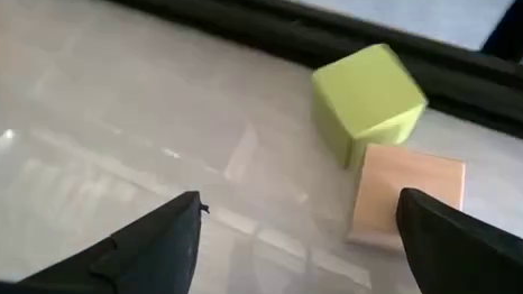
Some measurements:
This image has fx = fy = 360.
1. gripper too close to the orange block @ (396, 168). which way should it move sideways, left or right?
Left
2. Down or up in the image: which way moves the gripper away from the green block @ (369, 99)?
Down
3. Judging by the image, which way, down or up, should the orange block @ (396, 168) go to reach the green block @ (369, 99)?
Up
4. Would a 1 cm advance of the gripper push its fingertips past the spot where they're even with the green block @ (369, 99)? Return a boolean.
False
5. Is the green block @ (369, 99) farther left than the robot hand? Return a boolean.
False
